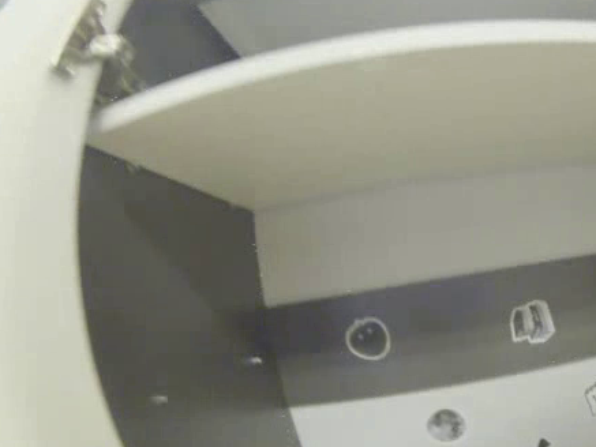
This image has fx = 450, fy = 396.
Prompt: Please report the distance between the lens and pixel 528,443. (in mm) Leave out the unit.
Response: 334

Prompt: Is pixel 449,342 less than 300 millimetres out from the lens? True or false?
Response: False

Prompt: Now find how far pixel 266,230 is from pixel 437,370. (in mm) Leave out the unit.
Response: 227

